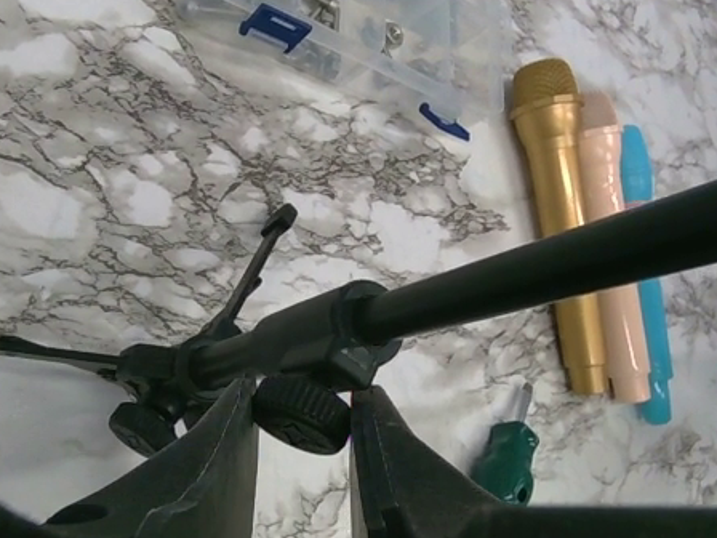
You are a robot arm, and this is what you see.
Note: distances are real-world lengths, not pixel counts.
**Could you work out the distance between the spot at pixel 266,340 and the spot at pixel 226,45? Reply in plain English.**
Approximately 216 millimeters.

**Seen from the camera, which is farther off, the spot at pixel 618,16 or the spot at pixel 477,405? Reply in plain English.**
The spot at pixel 618,16 is deeper.

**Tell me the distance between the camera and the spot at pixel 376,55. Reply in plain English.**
The spot at pixel 376,55 sits about 335 millimeters away.

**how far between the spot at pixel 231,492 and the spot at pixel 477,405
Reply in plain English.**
I get 310 millimeters.

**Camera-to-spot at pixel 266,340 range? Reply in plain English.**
Close to 154 millimeters.

